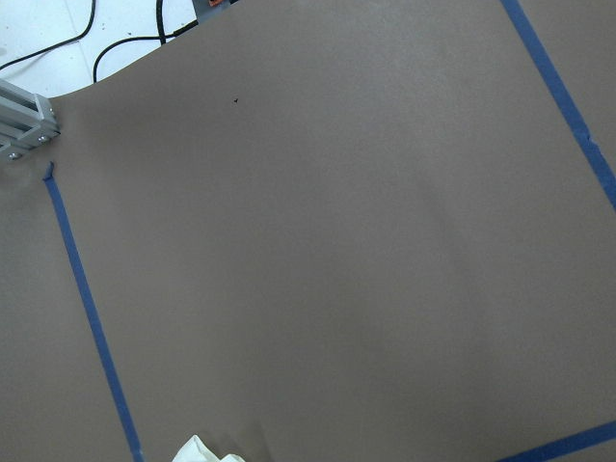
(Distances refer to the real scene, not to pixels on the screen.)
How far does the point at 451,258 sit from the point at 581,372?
0.109 m

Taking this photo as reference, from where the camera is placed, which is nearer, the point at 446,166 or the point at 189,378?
the point at 446,166

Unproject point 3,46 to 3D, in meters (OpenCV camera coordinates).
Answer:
(-0.389, -0.235, 0.566)

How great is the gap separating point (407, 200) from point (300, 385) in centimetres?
15.8

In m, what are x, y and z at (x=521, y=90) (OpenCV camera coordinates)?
(0.150, -0.100, 0.314)

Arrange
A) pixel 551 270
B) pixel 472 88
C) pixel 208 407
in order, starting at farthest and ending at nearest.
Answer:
pixel 208 407
pixel 472 88
pixel 551 270

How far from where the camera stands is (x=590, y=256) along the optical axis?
0.293 metres

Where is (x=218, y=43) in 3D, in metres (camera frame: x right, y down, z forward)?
(-0.076, -0.158, 0.375)

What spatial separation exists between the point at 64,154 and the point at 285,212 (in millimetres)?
216

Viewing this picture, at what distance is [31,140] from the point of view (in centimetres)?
38.6

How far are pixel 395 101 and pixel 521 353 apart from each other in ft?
0.650

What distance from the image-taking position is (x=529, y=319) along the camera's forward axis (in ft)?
0.979

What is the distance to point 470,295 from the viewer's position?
309mm

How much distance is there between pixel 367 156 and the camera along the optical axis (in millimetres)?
335

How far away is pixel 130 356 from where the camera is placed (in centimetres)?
36.6

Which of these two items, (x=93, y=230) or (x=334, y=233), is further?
(x=93, y=230)

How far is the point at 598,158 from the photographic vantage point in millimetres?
298

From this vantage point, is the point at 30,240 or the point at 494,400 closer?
the point at 494,400

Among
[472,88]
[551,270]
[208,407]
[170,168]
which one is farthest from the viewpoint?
[170,168]

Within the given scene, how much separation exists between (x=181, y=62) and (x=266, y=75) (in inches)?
3.12

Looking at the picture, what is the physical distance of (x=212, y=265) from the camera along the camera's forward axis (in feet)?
1.169

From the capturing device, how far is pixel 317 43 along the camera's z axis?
35.4 centimetres

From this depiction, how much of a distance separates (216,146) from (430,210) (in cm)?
17.8
